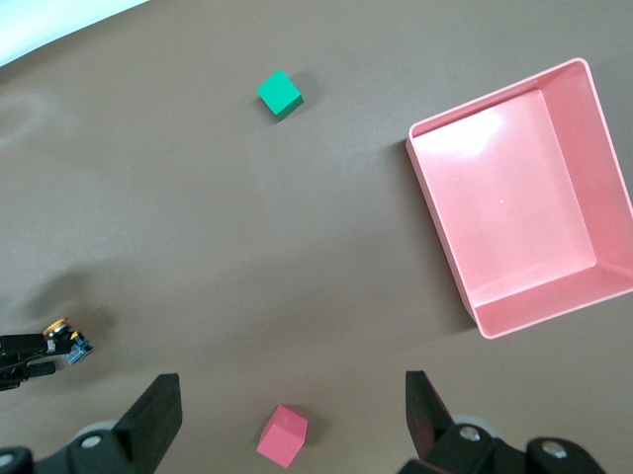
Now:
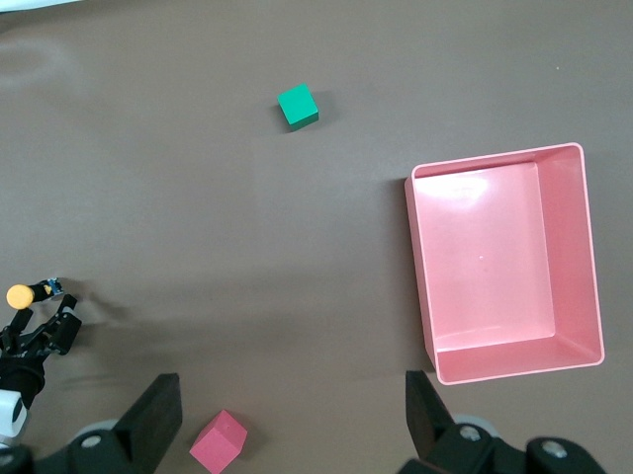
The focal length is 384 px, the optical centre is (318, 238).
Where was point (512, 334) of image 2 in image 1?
[551, 272]
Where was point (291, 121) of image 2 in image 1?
[276, 111]
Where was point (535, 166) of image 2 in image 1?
[540, 93]
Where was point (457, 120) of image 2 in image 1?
[446, 66]
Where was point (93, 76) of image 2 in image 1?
[77, 115]
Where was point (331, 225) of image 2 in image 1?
[342, 205]
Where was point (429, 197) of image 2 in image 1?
[434, 152]
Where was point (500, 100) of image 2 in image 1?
[487, 32]
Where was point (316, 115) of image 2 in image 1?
[300, 97]
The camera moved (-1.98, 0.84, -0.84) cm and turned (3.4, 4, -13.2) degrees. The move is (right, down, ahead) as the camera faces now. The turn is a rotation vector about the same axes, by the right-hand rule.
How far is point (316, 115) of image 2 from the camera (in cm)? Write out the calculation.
Same point in image 1: (300, 97)
Lens distortion: small
Corrected for the turn = (300, 97) rotated by (-3.4, -4, 13.2) degrees = (303, 118)
Shift in x = 303 - 316 = -13 px
Pixels from centre = 303 - 318 = -15 px
Depth = (focal length * move right - pixels from centre * move ahead) / shift = (384 * (-1.98) - (-15) * (-0.84)) / (-13) = (-760.32 - 12.6) / (-13) = -772.92 / (-13) = 59.5 cm
